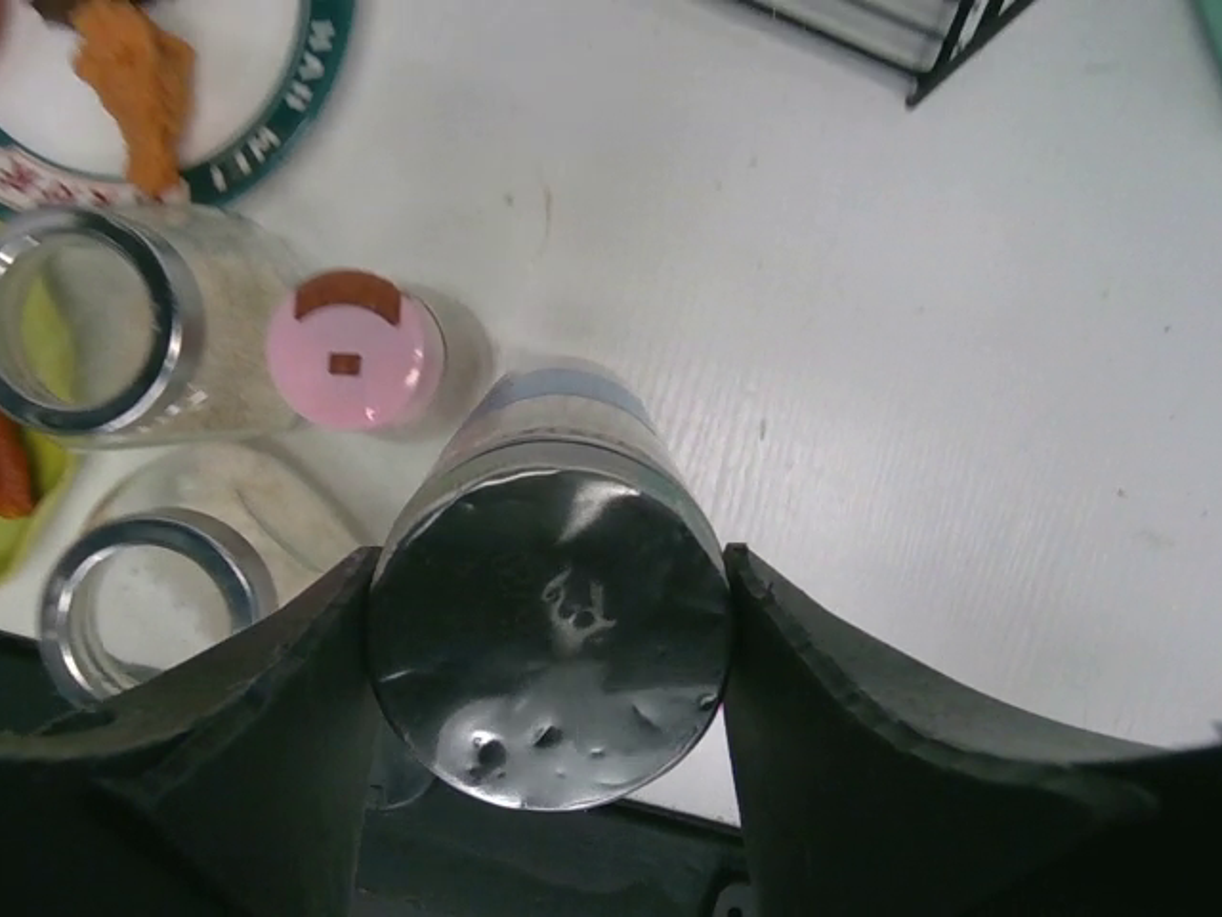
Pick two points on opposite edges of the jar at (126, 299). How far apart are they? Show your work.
Actual size ≈ 7.0 cm
Edge pixels: (125, 209), (130, 444)
Size in pixels = √((130 - 125)² + (444 - 209)²) = 235 px
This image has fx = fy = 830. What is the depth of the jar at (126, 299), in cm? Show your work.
Depth = focal length × actual size / size in pixels = 830 × 7.0 / 235 = 24.7 cm
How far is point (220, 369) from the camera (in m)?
0.262
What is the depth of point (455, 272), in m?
0.341
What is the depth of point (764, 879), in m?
0.108
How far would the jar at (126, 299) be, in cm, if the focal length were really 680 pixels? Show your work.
Depth = focal length × actual size / size in pixels = 680 × 7.0 / 235 = 20.3 cm
